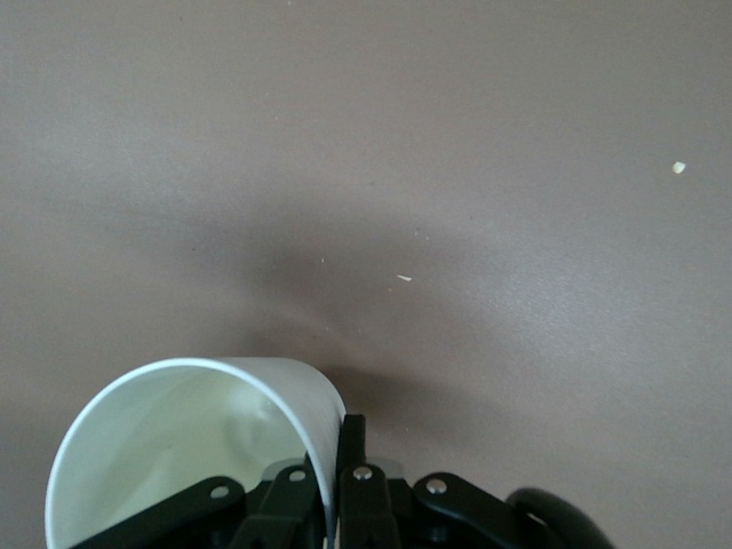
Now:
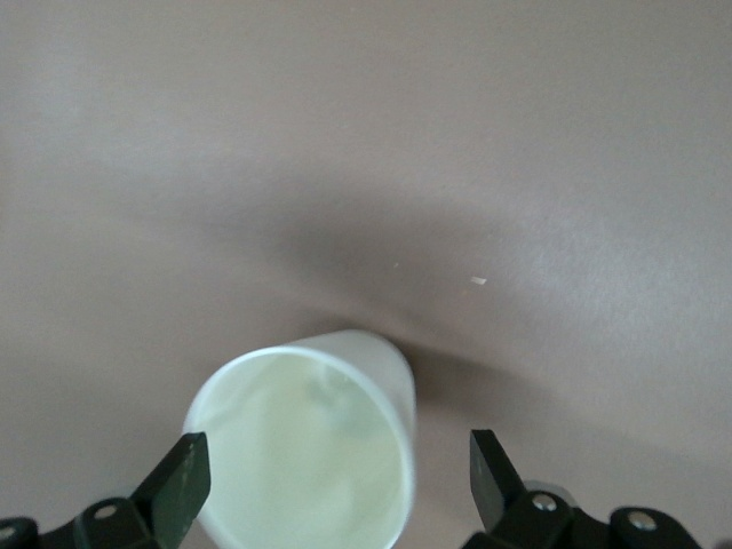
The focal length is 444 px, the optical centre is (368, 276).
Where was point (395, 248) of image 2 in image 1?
[322, 243]
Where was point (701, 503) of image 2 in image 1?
[611, 502]
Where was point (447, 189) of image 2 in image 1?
[376, 185]
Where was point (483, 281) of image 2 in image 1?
[408, 280]
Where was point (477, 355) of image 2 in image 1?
[401, 353]
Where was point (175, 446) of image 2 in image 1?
on the gripper
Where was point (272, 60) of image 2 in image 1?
[206, 47]
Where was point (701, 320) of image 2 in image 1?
[614, 322]
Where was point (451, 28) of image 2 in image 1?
[385, 27]
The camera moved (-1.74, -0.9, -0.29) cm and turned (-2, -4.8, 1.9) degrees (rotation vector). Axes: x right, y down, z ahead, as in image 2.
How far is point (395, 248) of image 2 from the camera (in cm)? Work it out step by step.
Same point in image 1: (322, 243)
Lens distortion: small
Without the rotation = (322, 243) rotated by (2, 4.8, -1.9) degrees = (358, 229)
Shift in x = 358 - 395 = -37 px
Pixels from centre = 358 - 368 = -10 px
Depth = (focal length × move right - pixels from centre × move ahead) / shift = (444 × (-1.74) - (-10) × (-0.29)) / (-37) = (-772.56 - 2.9) / (-37) = -775.46 / (-37) = 21.0 cm
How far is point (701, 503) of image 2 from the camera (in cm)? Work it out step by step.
Same point in image 1: (611, 502)
Lens distortion: small
Without the rotation = (611, 502) rotated by (2, 4.8, -1.9) degrees = (665, 485)
Shift in x = 665 - 701 = -36 px
Pixels from centre = 665 - 368 = 297 px
Depth = (focal length × move right - pixels from centre × move ahead) / shift = (444 × (-1.74) - 297 × (-0.29)) / (-36) = (-772.56 - (-86.13)) / (-36) = -686.43 / (-36) = 19.1 cm
